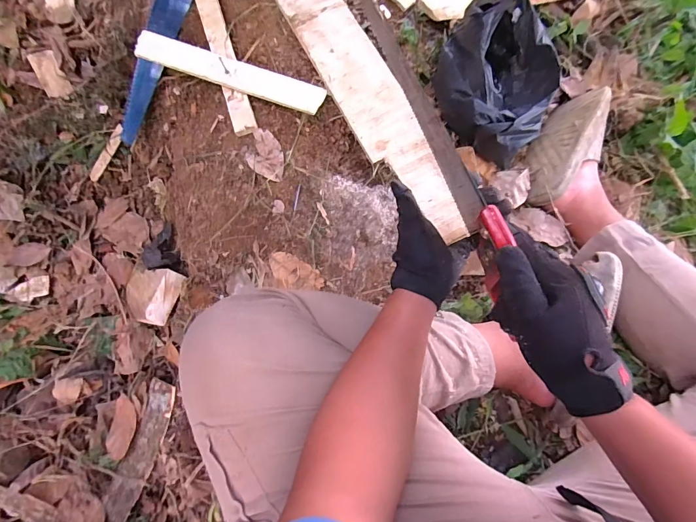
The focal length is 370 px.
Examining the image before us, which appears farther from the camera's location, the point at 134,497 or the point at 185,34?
the point at 185,34

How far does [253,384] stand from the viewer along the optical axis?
1.249 ft

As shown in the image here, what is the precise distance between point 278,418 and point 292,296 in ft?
0.45

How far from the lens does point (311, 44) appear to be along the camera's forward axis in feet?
1.89

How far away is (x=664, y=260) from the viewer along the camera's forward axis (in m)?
0.59

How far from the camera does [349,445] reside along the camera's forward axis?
33.2 cm

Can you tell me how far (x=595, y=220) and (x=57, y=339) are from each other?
3.311ft

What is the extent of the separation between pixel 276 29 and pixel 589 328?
720 millimetres

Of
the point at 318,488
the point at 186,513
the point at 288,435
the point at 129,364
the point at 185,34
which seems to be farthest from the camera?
the point at 185,34

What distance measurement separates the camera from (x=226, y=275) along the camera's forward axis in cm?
60.5

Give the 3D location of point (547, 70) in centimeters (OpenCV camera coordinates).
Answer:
(35.1, -33.4, 65.5)

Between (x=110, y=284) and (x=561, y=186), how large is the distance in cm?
85.1

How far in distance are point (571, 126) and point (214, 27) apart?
2.264 ft

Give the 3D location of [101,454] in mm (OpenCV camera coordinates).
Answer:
(-393, 310, 595)

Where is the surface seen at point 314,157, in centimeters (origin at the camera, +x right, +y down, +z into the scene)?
(-5.9, -18.1, 65.3)

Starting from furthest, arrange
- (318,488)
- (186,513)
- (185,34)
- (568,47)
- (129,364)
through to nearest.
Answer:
1. (568,47)
2. (185,34)
3. (129,364)
4. (186,513)
5. (318,488)

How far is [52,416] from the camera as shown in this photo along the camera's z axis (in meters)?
0.64

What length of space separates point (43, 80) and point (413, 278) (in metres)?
0.99

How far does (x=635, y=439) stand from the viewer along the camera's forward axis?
0.30 m

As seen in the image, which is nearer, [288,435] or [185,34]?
[288,435]

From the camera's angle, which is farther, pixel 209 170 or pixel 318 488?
pixel 209 170

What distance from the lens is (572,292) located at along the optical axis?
310mm

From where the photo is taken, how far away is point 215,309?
42.6cm
